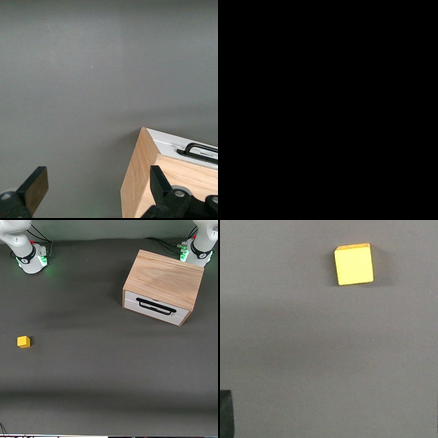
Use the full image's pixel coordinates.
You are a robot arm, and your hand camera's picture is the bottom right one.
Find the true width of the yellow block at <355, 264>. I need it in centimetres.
Around 5.4 centimetres
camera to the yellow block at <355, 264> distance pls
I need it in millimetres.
Around 498 millimetres
